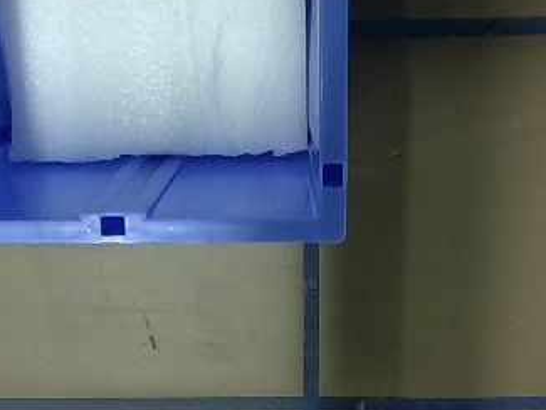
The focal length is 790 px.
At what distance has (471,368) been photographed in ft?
1.689

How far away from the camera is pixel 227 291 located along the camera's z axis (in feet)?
1.652

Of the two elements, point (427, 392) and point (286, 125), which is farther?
point (427, 392)

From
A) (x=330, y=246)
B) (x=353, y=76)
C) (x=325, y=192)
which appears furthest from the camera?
(x=330, y=246)

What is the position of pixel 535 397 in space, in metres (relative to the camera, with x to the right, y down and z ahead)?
(0.175, 0.128, 0.519)

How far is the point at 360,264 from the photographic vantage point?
0.497 metres

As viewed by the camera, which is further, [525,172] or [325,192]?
[525,172]

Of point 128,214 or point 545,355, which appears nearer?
point 128,214

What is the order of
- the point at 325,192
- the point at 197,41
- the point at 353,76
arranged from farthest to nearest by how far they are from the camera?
the point at 353,76
the point at 197,41
the point at 325,192

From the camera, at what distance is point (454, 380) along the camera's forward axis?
0.517 m

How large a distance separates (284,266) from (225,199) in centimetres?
13.6

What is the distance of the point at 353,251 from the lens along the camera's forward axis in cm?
49.4

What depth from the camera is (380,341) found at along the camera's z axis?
0.511 m

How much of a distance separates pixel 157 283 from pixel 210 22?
17.3 cm

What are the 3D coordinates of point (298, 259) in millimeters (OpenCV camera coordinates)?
(16, 35, 497)

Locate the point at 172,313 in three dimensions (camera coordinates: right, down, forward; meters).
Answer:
(-0.066, 0.071, 0.509)

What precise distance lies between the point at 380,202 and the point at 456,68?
9.2 centimetres

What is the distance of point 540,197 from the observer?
482 mm

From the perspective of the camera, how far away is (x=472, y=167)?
18.82 inches

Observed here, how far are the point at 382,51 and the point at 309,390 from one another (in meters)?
0.226

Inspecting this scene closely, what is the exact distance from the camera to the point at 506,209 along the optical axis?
485 millimetres

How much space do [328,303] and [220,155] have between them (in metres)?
0.125

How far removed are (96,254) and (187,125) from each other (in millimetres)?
115
